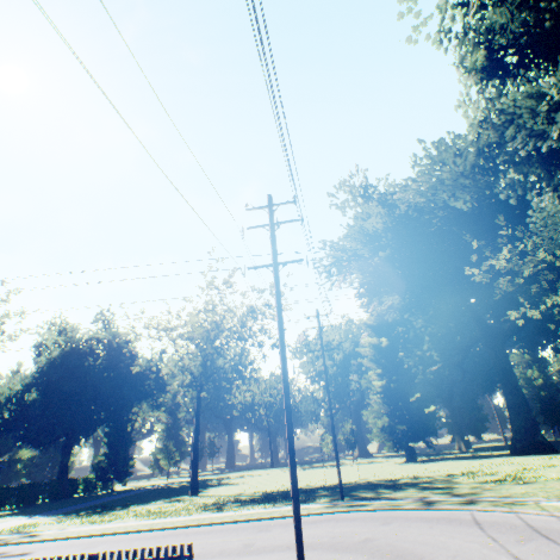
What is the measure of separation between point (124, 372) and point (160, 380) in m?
6.83

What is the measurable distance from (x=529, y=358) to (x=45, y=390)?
287 ft

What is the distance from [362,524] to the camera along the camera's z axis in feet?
54.5

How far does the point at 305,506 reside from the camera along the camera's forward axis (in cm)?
2263

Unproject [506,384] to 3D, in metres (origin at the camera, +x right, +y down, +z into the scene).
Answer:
(26.29, 11.79, 44.60)

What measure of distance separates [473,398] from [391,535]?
57515 mm

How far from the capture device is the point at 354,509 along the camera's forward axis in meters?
20.1

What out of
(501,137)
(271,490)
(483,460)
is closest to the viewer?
(501,137)

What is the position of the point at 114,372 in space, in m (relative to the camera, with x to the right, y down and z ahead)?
(-26.17, 14.29, 63.24)

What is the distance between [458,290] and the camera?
40129mm

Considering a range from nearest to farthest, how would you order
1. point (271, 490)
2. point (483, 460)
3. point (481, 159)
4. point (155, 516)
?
1. point (481, 159)
2. point (155, 516)
3. point (271, 490)
4. point (483, 460)

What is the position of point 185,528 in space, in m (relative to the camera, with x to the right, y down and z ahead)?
(-4.79, 12.54, 20.94)

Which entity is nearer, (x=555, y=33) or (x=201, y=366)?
(x=555, y=33)

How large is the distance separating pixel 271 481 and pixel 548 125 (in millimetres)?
42721

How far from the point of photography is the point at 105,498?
4734 centimetres

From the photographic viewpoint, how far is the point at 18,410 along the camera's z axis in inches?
2049

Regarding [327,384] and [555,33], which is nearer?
[555,33]

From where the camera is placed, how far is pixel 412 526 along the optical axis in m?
15.4

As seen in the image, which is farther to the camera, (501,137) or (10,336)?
(10,336)

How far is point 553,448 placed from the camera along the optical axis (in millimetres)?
40023

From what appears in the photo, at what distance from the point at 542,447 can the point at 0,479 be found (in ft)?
307

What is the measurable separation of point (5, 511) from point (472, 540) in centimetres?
5081

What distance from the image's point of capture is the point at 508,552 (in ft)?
35.9
